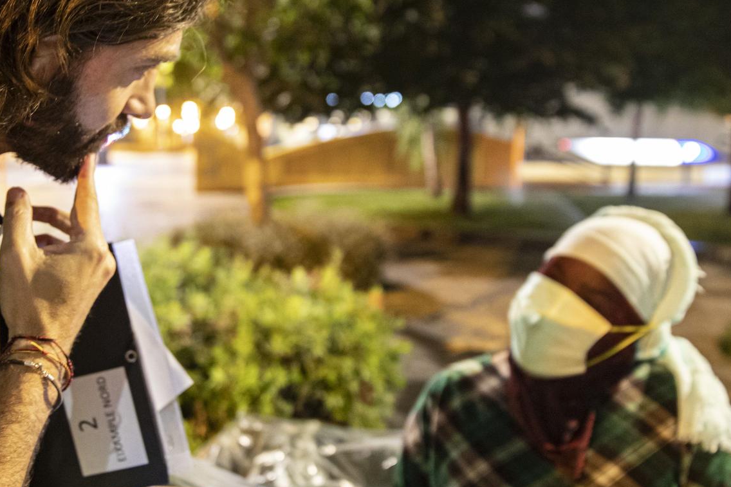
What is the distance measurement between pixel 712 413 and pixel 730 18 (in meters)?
12.0

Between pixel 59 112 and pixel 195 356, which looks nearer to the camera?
pixel 59 112

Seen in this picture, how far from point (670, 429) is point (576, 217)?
15659 millimetres

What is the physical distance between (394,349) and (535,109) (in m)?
11.6

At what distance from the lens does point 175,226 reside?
13.9 m

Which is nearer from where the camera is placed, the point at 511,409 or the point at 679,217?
the point at 511,409

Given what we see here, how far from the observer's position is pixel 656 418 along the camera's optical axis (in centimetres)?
241

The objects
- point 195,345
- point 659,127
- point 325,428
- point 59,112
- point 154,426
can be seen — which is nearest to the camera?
point 59,112

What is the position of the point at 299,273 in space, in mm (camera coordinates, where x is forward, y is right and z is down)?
(4989, -397, 177)

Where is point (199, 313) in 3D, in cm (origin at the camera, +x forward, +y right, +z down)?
(418, -84, 35)

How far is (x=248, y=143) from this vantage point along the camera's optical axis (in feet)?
33.0

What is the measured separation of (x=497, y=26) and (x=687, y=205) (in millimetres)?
7960

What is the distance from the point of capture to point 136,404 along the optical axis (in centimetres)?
155

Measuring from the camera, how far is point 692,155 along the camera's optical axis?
26.0 m

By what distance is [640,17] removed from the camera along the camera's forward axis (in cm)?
1373

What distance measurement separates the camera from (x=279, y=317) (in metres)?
4.22

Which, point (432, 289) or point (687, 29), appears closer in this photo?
point (432, 289)

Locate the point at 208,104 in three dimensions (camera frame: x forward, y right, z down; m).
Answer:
(14.27, -2.70, -2.39)

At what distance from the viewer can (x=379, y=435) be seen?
3.45m

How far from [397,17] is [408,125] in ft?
25.8

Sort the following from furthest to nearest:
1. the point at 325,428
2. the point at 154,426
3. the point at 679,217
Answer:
the point at 679,217 > the point at 325,428 > the point at 154,426

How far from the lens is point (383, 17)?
12.6 meters

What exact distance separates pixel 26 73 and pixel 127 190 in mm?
20734
